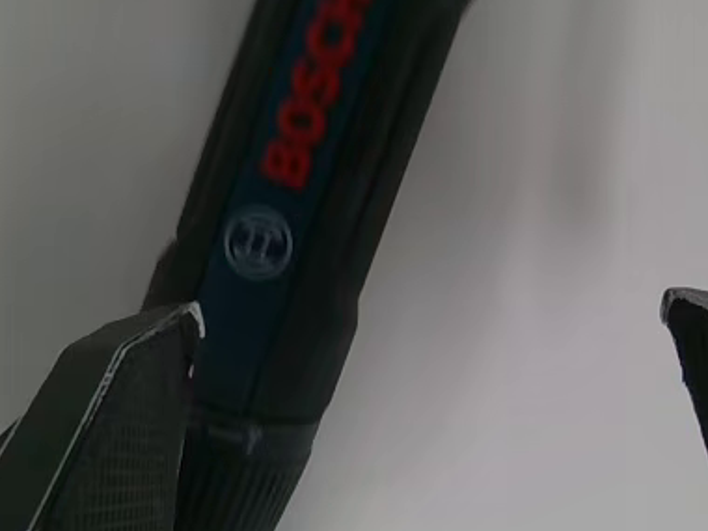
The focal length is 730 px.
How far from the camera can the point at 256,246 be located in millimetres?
118

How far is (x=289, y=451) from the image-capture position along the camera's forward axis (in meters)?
0.126

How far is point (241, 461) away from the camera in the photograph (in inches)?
4.80

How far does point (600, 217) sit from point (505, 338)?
0.031 meters

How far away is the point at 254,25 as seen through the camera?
0.118 m

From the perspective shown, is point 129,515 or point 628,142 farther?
point 628,142

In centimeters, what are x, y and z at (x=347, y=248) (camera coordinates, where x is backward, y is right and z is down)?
(-12.0, -0.1, -0.3)

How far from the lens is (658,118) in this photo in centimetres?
14.3

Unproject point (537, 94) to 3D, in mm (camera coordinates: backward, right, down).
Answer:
(-145, 36, -34)

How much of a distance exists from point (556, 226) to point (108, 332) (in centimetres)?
9.2

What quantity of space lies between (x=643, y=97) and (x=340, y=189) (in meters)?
0.068

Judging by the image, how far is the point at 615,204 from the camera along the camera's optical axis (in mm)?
144

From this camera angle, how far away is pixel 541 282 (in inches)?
5.65

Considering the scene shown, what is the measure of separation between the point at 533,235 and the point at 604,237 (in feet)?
0.046

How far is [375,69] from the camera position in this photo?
0.372ft

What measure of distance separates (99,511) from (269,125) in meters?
0.066

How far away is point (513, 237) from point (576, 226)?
0.013 metres

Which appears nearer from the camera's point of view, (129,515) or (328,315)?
(129,515)

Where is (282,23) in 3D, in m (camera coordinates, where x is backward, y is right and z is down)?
(-0.114, -0.011, -0.037)

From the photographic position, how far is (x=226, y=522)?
0.125 meters
